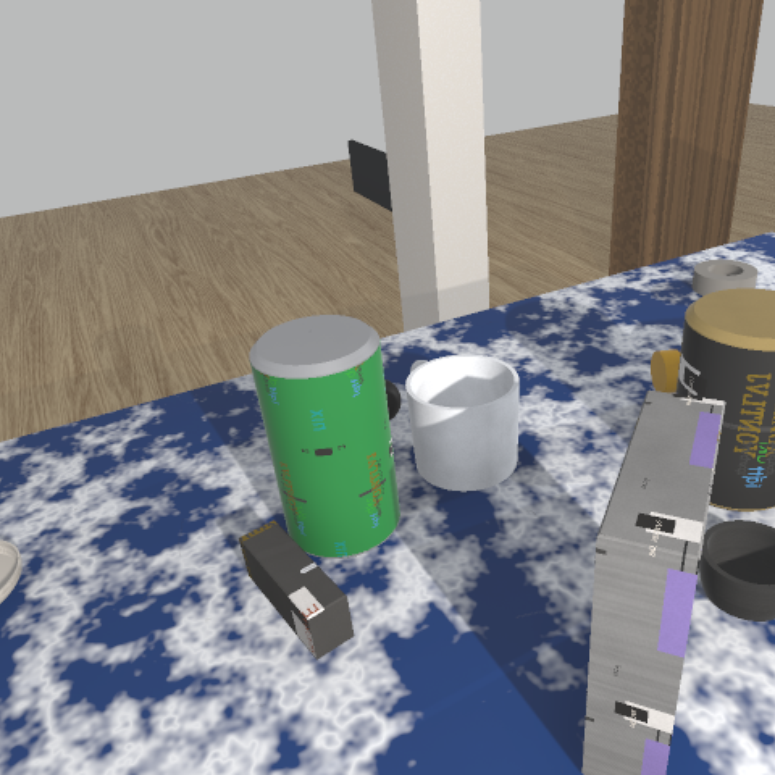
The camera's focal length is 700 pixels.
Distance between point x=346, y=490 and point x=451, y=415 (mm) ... 79
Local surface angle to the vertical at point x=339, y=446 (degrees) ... 0
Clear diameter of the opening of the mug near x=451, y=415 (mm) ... 64
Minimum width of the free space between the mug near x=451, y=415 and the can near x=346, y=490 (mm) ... 26
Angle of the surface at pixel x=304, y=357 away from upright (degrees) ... 89
